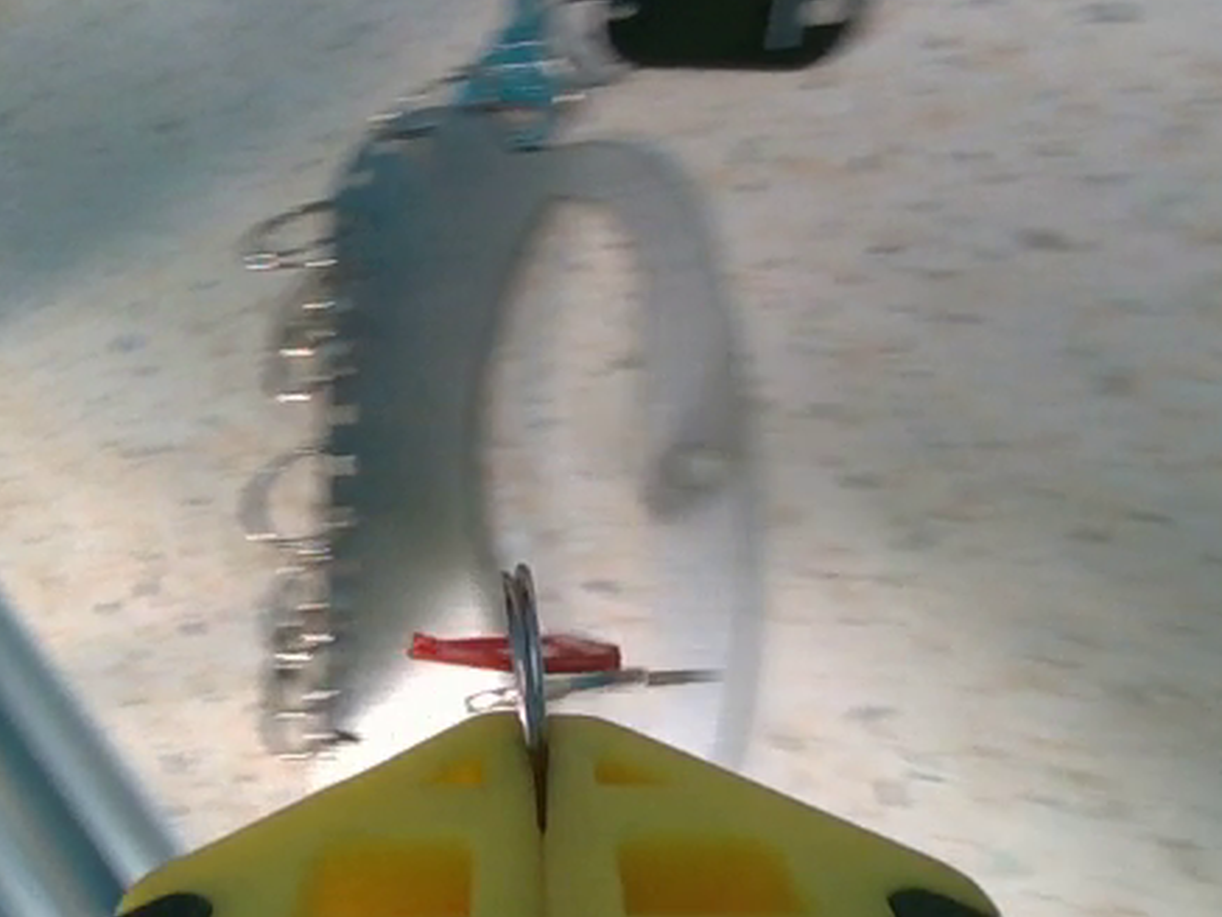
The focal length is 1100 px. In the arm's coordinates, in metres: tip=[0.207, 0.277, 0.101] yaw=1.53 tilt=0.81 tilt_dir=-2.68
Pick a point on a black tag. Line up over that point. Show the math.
Black tag: pixel (689, 9)
Where the gripper would land: (809, 704)
Error right in the image ≈ -0.013 m
Error up in the image ≈ 0.123 m
Image right, in the arm's axes = (cos(yaw), sin(yaw)) = (cos(1.53), sin(1.53)) = (0.041, 0.999)
Image up, in the arm's axes = (-sin(yaw), cos(yaw)) = (-0.999, 0.041)
Move = error right × image right + error up × image up = -0.013 × (0.041, 0.999) + 0.123 × (-0.999, 0.041) = (-0.123, -0.008) m
Goal = tip + move = (0.207, 0.277) + (-0.123, -0.008) = (0.084, 0.269) m
Length of the move = √((-0.123)² + (-0.008)²) = 0.123 m
Lined up before moving (within 0.02 m)? 0.123 ≥ 0.02, so no
